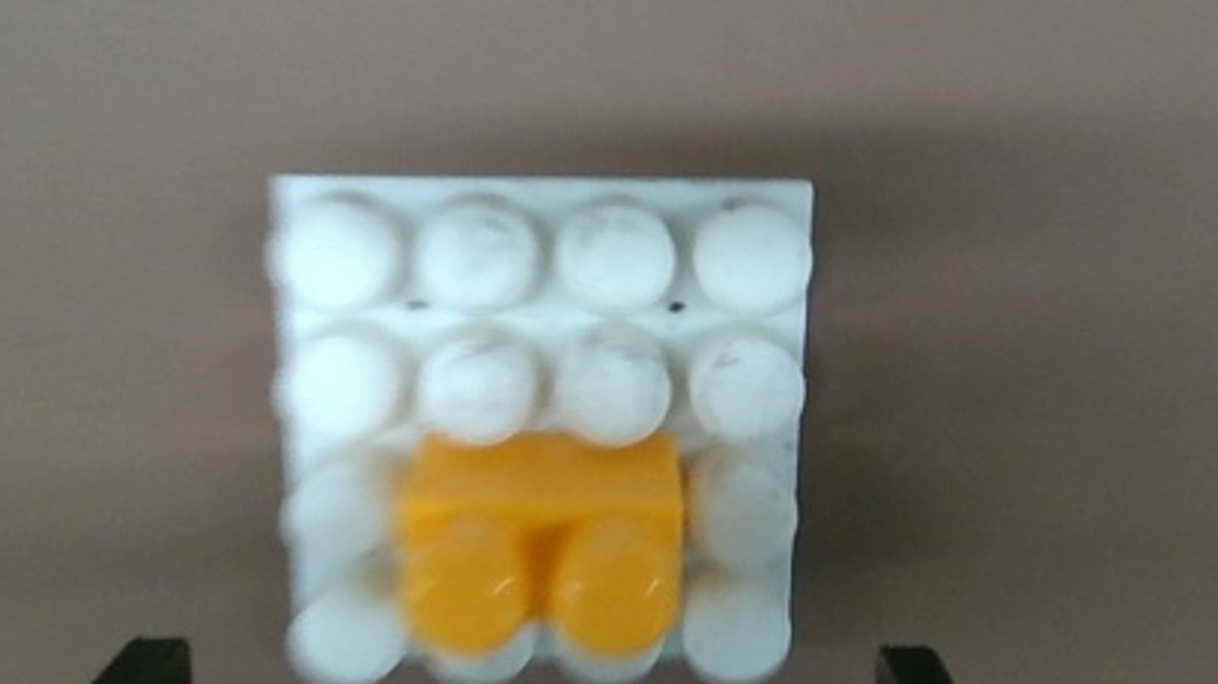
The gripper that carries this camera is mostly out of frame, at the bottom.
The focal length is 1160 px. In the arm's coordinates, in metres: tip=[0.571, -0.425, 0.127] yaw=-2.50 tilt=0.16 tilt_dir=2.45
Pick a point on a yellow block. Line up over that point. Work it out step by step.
Yellow block: at (553, 530)
Where the gripper would land: (551, 366)
Error right in the image: about 0.001 m
Error up in the image: about -0.024 m
Image right, in the arm's axes = (cos(yaw), sin(yaw)) = (cos(-2.50), sin(-2.50)) = (-0.801, -0.598)
Image up, in the arm's axes = (-sin(yaw), cos(yaw)) = (0.598, -0.801)
Move = error right * image right + error up * image up = 0.001 * (-0.801, -0.598) + (-0.024) * (0.598, -0.801) = (-0.015, 0.019) m
New position = tip + move = (0.571, -0.425) + (-0.015, 0.019) = (0.556, -0.406) m
Length of the move = sqrt((-0.015)^2 + 0.019^2) = 0.024 m
Lined up before the move (within 0.02 m)? 0.024 >= 0.02, so no
